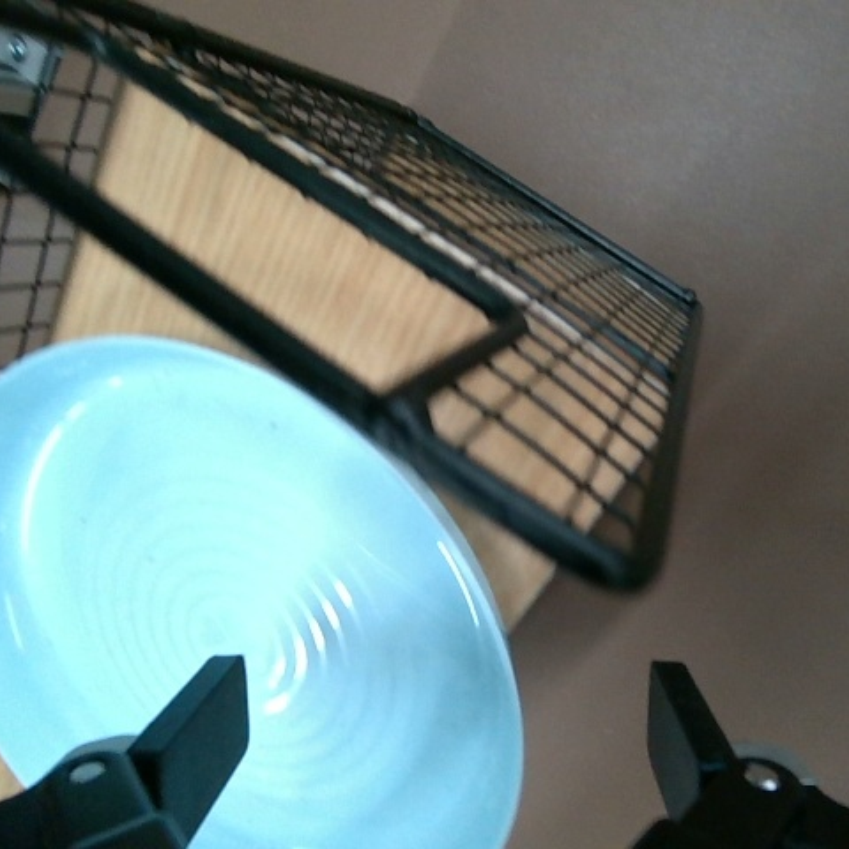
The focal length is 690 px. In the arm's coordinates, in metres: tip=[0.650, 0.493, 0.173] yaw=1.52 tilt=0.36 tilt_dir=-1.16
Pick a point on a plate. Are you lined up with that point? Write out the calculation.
Plate: pixel (151, 508)
Where the gripper would land: (467, 656)
Error right in the image ≈ -0.095 m
Error up in the image ≈ 0.028 m
Image right, in the arm's axes = (cos(yaw), sin(yaw)) = (cos(1.52), sin(1.52)) = (0.051, 0.999)
Image up, in the arm's axes = (-sin(yaw), cos(yaw)) = (-0.999, 0.051)
Move = error right × image right + error up × image up = -0.095 × (0.051, 0.999) + 0.028 × (-0.999, 0.051) = (-0.033, -0.093) m
Target = tip + move = (0.650, 0.493) + (-0.033, -0.093) = (0.617, 0.400) m
Length of the move = √((-0.033)² + (-0.093)²) = 0.099 m
Lined up (within 0.02 m)? 0.099 ≥ 0.02, so no
